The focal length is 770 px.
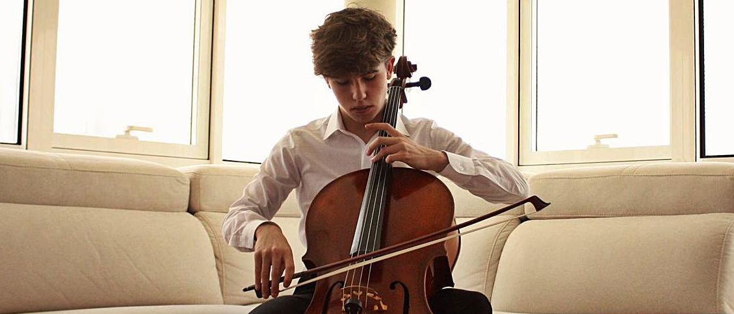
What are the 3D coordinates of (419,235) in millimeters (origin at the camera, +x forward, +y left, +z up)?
(1444, -99, -148)

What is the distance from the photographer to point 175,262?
2406 millimetres

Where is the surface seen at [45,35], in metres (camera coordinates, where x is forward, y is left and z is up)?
(2.96, 1.24, 0.47)

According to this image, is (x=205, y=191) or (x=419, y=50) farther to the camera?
(x=419, y=50)

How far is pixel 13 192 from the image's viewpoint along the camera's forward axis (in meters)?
2.24

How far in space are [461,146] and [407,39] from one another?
2.08 m

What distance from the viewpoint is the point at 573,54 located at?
10.9ft

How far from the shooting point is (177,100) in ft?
11.2

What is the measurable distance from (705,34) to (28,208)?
2484 mm

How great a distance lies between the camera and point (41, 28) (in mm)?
2957

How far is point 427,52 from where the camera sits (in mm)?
3699

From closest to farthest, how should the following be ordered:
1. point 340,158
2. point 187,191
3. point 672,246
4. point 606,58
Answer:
point 340,158
point 672,246
point 187,191
point 606,58

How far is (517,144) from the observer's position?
11.2 ft

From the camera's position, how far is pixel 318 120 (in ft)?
6.05

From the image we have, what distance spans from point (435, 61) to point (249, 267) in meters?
1.55

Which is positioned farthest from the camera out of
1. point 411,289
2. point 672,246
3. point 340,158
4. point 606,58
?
point 606,58

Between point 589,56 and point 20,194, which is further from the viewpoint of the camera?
point 589,56

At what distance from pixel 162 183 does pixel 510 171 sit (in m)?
1.34

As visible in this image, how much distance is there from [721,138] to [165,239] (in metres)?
2.05

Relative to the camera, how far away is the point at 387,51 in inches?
65.7

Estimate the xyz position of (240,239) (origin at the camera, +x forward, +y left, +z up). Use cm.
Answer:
(159, 26, -17)

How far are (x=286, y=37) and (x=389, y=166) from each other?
2.24m

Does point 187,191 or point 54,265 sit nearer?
point 54,265
